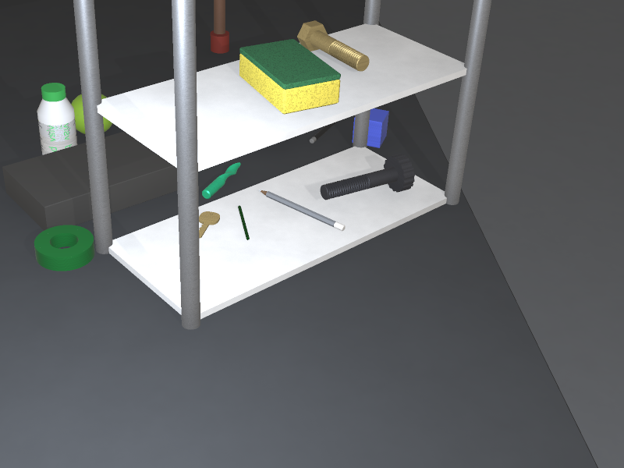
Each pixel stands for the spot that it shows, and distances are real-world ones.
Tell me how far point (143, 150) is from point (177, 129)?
0.373m

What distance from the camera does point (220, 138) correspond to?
0.943 metres

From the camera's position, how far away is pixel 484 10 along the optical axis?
1.080 m

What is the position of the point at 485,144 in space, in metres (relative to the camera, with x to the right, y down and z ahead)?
(0.509, -0.262, 2.756)

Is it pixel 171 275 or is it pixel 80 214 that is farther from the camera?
pixel 80 214

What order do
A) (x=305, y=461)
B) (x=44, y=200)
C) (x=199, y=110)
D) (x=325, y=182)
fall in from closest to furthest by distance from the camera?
1. (x=305, y=461)
2. (x=199, y=110)
3. (x=44, y=200)
4. (x=325, y=182)

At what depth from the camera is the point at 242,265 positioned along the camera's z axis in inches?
42.27

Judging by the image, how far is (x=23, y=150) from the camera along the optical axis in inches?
50.63

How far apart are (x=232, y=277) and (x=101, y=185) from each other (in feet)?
0.582

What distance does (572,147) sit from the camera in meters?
2.772

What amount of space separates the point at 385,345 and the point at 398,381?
55 mm

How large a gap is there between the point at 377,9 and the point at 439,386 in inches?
20.68

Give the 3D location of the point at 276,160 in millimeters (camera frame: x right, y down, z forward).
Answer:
(-49, -102, 1299)

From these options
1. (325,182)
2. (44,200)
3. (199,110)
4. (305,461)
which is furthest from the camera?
(325,182)

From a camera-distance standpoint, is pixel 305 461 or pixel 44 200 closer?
pixel 305 461

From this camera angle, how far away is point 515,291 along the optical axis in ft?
7.082

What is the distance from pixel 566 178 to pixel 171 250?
176.3cm

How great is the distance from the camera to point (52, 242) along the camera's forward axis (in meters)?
1.085

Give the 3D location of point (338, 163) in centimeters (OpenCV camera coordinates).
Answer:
(3.7, -9.6, 128.4)

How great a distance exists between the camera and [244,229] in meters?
1.131

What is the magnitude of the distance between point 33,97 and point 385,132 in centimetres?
53.3

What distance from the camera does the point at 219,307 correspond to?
1.015m
